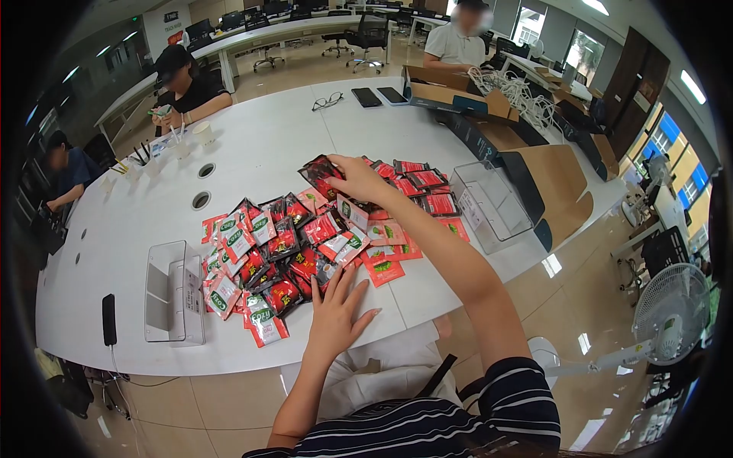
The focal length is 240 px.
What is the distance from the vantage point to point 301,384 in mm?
307

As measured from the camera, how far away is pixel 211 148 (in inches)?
24.27

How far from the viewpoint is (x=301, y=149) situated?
1.990ft

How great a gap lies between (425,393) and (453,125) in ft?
2.577

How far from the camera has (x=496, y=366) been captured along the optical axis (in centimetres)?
21.3

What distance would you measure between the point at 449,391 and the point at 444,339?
15.8 centimetres

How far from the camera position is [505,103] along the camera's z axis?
624 millimetres

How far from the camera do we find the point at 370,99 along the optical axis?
2.548 ft

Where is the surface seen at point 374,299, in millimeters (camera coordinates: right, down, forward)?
(6, 128, 407)

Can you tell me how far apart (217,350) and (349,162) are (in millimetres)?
420

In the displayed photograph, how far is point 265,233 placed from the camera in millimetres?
427

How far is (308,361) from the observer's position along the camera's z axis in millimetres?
319

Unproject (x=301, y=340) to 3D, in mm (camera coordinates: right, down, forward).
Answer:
(-118, 191, 350)

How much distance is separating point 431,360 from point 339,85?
1044 mm

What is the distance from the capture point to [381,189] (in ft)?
1.133

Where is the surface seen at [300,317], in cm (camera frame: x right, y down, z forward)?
(-12.1, 15.6, 37.0)

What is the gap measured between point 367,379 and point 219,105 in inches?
45.38

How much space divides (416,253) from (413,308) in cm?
11.0
